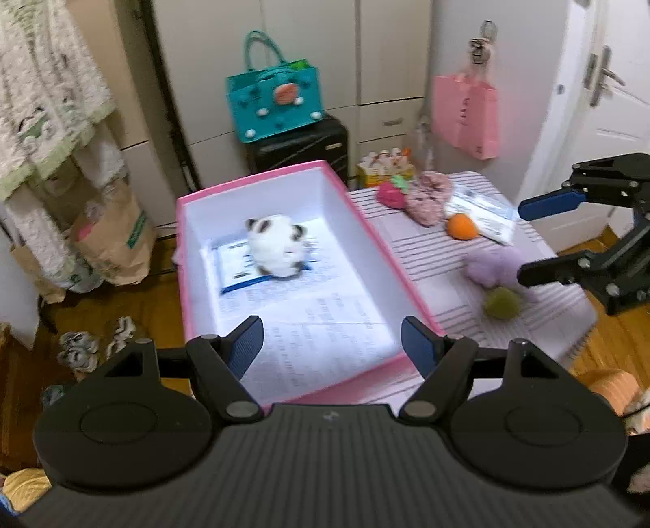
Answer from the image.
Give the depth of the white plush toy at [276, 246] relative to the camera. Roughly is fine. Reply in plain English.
From the look of it, the white plush toy at [276, 246] is 351 millimetres from the camera.
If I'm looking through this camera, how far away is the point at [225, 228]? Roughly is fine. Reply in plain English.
The distance from the camera to the point at [225, 228] comes out to 425 millimetres.
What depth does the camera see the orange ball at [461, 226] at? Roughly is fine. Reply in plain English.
Seen from the camera, the orange ball at [461, 226] lies at a depth of 440 millimetres.
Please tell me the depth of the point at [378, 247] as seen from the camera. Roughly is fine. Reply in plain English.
The range from the camera to the point at [378, 247] is 315 millimetres.
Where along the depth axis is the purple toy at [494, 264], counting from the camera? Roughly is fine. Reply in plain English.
From the lens, the purple toy at [494, 264] is about 381 millimetres away.
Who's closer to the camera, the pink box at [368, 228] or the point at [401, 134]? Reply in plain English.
Of the pink box at [368, 228] and the point at [401, 134], the one in front from the camera's view is the pink box at [368, 228].
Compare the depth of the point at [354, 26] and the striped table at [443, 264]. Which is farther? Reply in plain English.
Of the point at [354, 26] and the striped table at [443, 264], the more distant from the viewpoint is the point at [354, 26].
